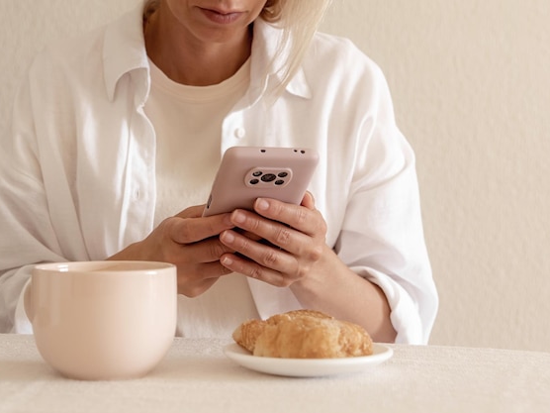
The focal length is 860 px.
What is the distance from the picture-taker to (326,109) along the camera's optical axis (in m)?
1.30

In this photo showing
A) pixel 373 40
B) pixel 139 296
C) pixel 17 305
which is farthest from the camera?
pixel 373 40

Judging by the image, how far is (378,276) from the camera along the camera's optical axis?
1208mm

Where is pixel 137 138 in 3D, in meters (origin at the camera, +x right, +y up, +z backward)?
(-0.20, 0.10, -1.26)

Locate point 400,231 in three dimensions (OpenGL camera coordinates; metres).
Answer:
(0.18, -0.04, -1.25)

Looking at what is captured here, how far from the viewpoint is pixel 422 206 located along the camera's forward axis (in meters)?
1.78

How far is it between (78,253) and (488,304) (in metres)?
0.92

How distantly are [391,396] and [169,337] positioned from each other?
177 mm

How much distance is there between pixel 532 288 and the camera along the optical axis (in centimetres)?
181

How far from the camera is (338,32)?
1758 millimetres

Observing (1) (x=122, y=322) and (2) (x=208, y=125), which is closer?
(1) (x=122, y=322)

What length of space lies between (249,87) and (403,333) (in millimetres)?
433

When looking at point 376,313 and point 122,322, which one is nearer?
point 122,322

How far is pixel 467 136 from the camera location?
5.81 ft

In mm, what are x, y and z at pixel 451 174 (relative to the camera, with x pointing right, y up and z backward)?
(362, 65, -1775)

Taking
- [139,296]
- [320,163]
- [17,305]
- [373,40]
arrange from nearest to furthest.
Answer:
[139,296], [17,305], [320,163], [373,40]

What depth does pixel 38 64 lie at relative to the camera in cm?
132

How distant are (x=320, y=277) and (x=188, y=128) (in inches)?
13.3

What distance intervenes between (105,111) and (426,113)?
0.75 meters

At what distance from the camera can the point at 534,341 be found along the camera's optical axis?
1.83 metres

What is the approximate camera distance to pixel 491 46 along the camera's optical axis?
177 cm

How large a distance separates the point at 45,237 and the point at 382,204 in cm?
50
